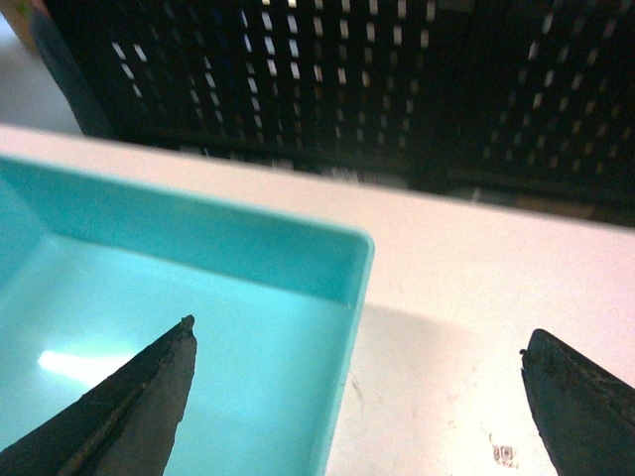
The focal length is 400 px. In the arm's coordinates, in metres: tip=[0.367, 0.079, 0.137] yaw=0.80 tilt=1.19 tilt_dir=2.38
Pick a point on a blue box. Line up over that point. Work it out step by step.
Blue box: at (253, 347)
Spot straight below the gripper: (342, 471)
Gap right in the image ≈ -0.070 m
Gap up in the image ≈ 0.084 m
Image right, in the arm's axes = (cos(yaw), sin(yaw)) = (cos(0.80), sin(0.80)) = (0.697, 0.717)
Image up, in the arm's axes = (-sin(yaw), cos(yaw)) = (-0.717, 0.697)
Move = gap right × image right + gap up × image up = -0.070 × (0.697, 0.717) + 0.084 × (-0.717, 0.697) = (-0.109, 0.008) m
Target = tip + move = (0.367, 0.079) + (-0.109, 0.008) = (0.258, 0.087) m
Length of the move = √((-0.109)² + 0.008²) = 0.109 m
Lined up to begin with (within 0.02 m)? 0.109 ≥ 0.02, so no
